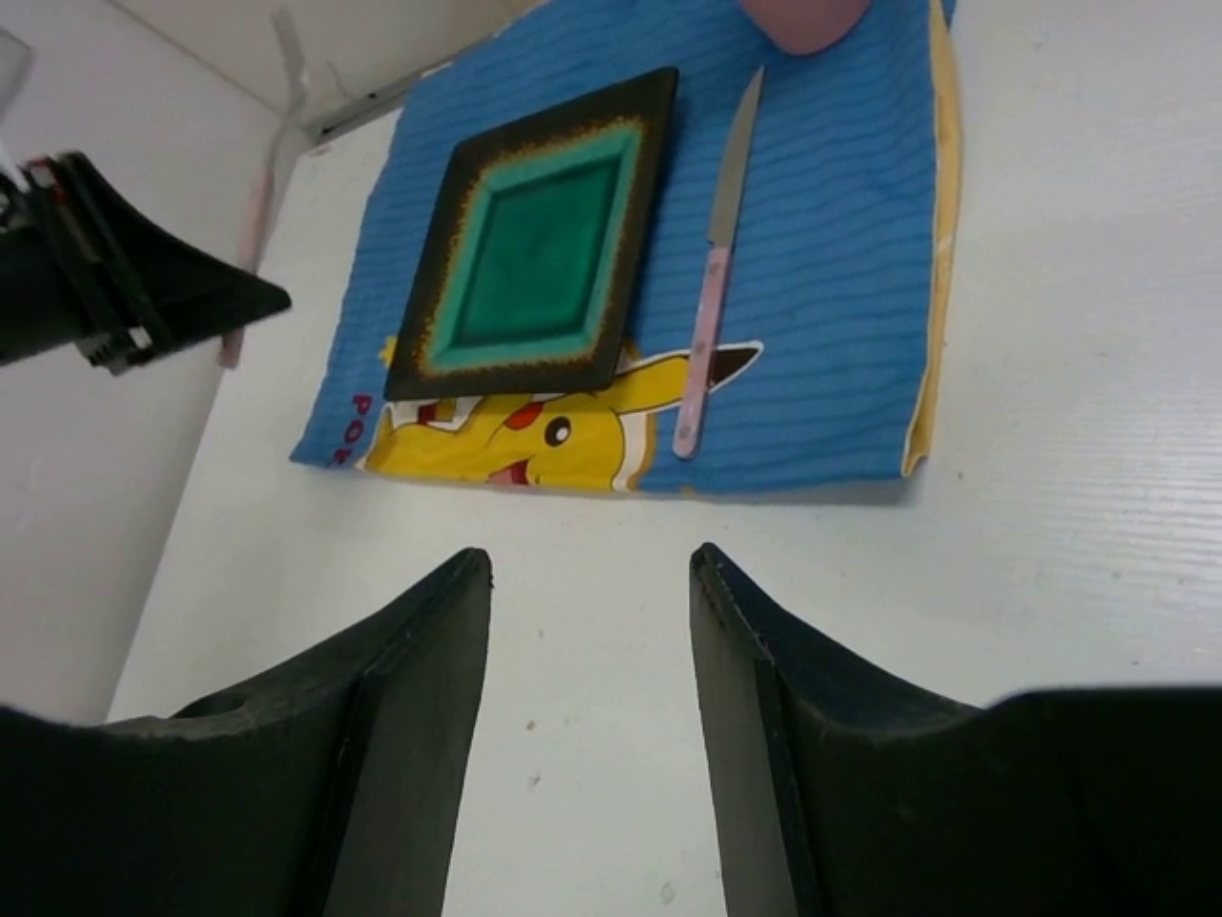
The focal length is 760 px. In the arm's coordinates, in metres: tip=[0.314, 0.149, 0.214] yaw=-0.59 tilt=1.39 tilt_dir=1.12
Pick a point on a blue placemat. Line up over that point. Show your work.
Blue placemat: pixel (825, 329)
Where the gripper would land: (908, 692)
Error right in the image: about -0.003 m
Error up in the image: about 0.158 m
Image right, in the arm's axes = (cos(yaw), sin(yaw)) = (cos(-0.59), sin(-0.59)) = (0.831, -0.556)
Image up, in the arm's axes = (-sin(yaw), cos(yaw)) = (0.556, 0.831)
Move = error right * image right + error up * image up = -0.003 * (0.831, -0.556) + 0.158 * (0.556, 0.831) = (0.085, 0.133) m
Target = tip + move = (0.314, 0.149) + (0.085, 0.133) = (0.399, 0.282) m
Length of the move = sqrt(0.085^2 + 0.133^2) = 0.158 m
Lined up to begin with (within 0.02 m)? 0.158 >= 0.02, so no
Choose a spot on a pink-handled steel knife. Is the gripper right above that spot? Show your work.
Pink-handled steel knife: pixel (732, 176)
Where the gripper would land: (908, 692)
Error right in the image: about -0.037 m
Error up in the image: about 0.275 m
Image right, in the arm's axes = (cos(yaw), sin(yaw)) = (cos(-0.59), sin(-0.59)) = (0.831, -0.556)
Image up, in the arm's axes = (-sin(yaw), cos(yaw)) = (0.556, 0.831)
Move = error right * image right + error up * image up = -0.037 * (0.831, -0.556) + 0.275 * (0.556, 0.831) = (0.122, 0.249) m
Target = tip + move = (0.314, 0.149) + (0.122, 0.249) = (0.436, 0.398) m
Length of the move = sqrt(0.122^2 + 0.249^2) = 0.277 m
Lined up (within 0.02 m)? 0.277 >= 0.02, so no
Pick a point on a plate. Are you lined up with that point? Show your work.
Plate: pixel (520, 300)
Where the gripper would land: (908, 692)
Error right in the image: about -0.192 m
Error up in the image: about 0.264 m
Image right, in the arm's axes = (cos(yaw), sin(yaw)) = (cos(-0.59), sin(-0.59)) = (0.831, -0.556)
Image up, in the arm's axes = (-sin(yaw), cos(yaw)) = (0.556, 0.831)
Move = error right * image right + error up * image up = -0.192 * (0.831, -0.556) + 0.264 * (0.556, 0.831) = (-0.013, 0.326) m
Target = tip + move = (0.314, 0.149) + (-0.013, 0.326) = (0.301, 0.475) m
Length of the move = sqrt((-0.013)^2 + 0.326^2) = 0.326 m
Lined up (within 0.02 m)? 0.326 >= 0.02, so no
